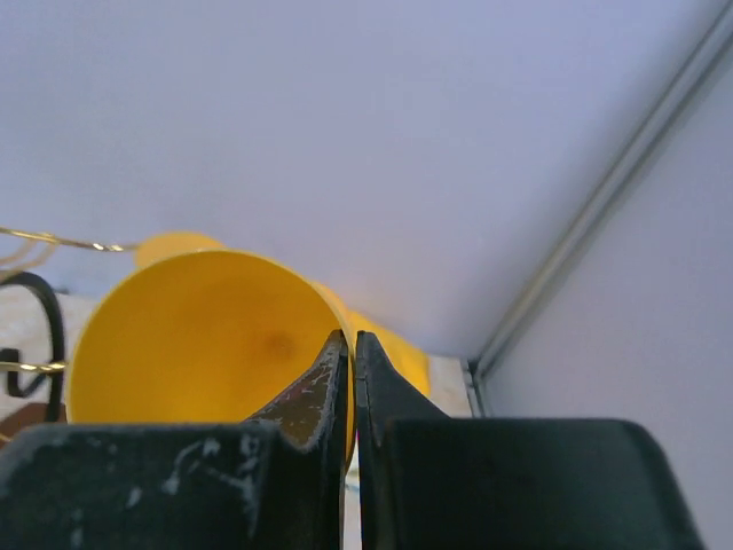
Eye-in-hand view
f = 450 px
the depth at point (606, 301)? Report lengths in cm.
52.4 centimetres
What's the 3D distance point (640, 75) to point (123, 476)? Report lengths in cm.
58.3 centimetres
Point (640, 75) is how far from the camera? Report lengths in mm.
470 millimetres
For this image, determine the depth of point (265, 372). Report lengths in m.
0.199 metres
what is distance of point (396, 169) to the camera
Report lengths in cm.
53.8 centimetres
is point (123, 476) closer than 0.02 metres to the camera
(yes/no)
no
